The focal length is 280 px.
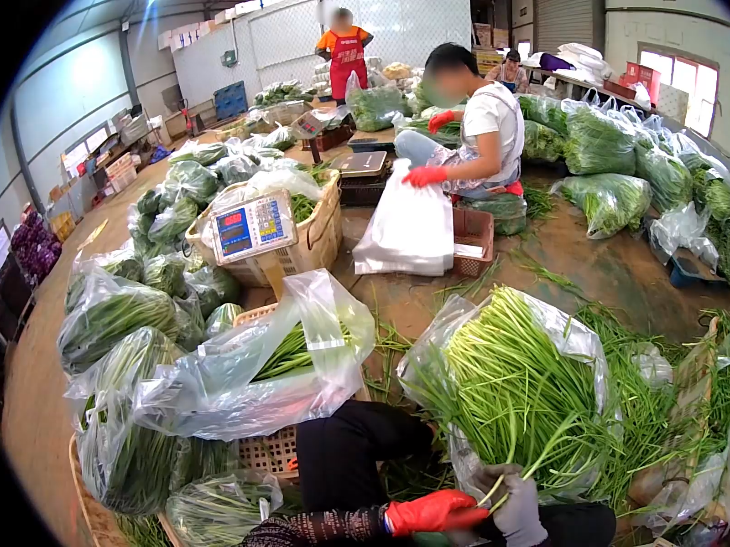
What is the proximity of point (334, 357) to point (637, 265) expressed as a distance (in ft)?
5.06

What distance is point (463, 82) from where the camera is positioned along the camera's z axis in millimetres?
899

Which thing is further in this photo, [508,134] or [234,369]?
[508,134]

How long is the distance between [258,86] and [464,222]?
19.636 ft

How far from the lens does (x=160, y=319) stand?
59.3 cm

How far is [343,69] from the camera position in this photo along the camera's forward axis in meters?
1.98

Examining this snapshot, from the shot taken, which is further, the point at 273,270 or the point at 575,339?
the point at 273,270

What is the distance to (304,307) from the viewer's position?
371mm

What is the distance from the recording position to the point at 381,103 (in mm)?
1981

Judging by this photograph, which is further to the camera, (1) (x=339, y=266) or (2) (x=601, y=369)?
(1) (x=339, y=266)

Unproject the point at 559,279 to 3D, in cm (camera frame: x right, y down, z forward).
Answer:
(83.3, 2.0, 99.4)

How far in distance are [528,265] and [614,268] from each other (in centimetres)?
50.2

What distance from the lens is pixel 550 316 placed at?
0.58 m

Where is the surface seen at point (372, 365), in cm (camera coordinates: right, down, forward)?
(2.2, 30.3, 88.8)

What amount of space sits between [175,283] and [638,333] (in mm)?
1796

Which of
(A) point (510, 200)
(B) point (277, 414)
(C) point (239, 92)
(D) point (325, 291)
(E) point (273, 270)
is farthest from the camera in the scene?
(C) point (239, 92)

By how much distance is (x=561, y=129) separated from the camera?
4.225 ft

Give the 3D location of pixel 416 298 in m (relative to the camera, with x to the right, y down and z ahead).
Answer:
(0.196, 0.094, 1.062)

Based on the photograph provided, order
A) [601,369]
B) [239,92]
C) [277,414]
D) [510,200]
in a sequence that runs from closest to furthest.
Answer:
1. [277,414]
2. [601,369]
3. [510,200]
4. [239,92]

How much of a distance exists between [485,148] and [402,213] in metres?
0.42

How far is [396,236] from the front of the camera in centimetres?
107.9

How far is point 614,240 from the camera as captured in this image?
1031 millimetres

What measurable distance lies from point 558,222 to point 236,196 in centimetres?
156.1
